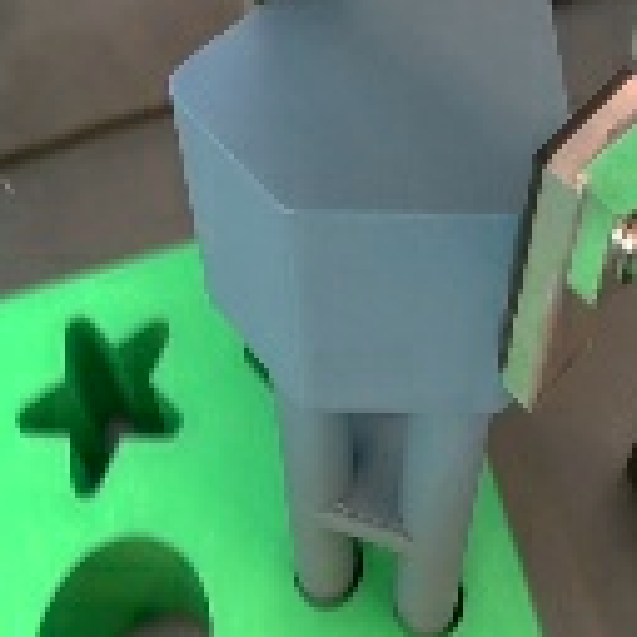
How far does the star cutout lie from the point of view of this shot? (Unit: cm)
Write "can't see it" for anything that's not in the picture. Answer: 30
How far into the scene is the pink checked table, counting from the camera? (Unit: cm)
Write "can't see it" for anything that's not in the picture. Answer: can't see it
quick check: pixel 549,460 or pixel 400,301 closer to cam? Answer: pixel 400,301
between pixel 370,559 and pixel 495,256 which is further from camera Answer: pixel 370,559
